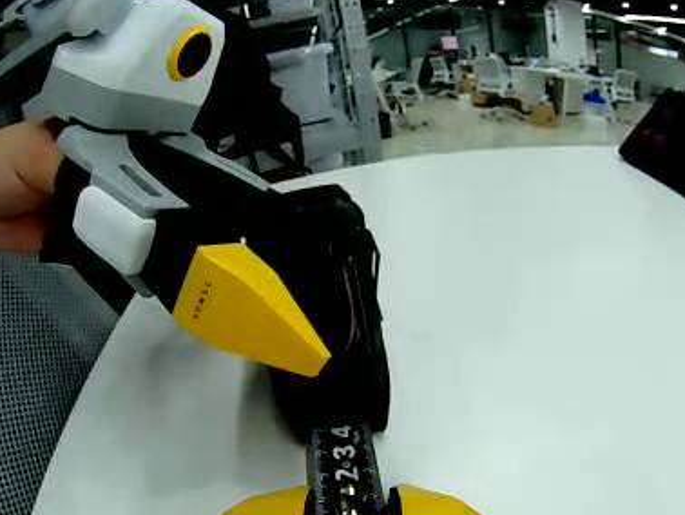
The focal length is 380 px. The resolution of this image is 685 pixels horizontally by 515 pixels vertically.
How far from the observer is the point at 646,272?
7.94 inches

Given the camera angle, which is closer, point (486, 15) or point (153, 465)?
point (153, 465)

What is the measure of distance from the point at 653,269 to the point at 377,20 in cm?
612.4

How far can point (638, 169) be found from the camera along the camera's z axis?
0.381 metres

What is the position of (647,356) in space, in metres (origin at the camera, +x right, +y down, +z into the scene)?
(0.155, 0.046, 0.144)

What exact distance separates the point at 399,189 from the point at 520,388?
0.945 feet

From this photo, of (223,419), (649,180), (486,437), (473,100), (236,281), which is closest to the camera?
(236,281)

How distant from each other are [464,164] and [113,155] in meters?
0.415

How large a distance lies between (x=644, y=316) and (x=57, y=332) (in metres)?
0.396

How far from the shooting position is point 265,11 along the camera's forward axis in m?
1.726

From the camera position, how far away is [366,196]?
406 mm

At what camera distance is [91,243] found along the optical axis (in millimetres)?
110

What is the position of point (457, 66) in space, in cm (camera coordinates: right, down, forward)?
(165.1, -285.3, 498.1)

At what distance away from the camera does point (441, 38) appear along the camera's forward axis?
16.890 ft

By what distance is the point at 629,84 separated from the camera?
3769 mm

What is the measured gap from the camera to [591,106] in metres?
3.774

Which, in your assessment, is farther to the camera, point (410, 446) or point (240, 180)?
point (240, 180)

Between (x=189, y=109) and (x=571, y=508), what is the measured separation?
229 millimetres

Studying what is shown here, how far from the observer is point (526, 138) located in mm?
3228

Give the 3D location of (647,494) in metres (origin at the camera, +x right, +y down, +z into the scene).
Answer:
(0.115, 0.085, 0.088)

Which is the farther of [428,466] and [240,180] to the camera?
[240,180]

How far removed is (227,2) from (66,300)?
4.056ft

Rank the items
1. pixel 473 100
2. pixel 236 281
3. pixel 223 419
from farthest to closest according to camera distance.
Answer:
pixel 473 100 > pixel 223 419 > pixel 236 281
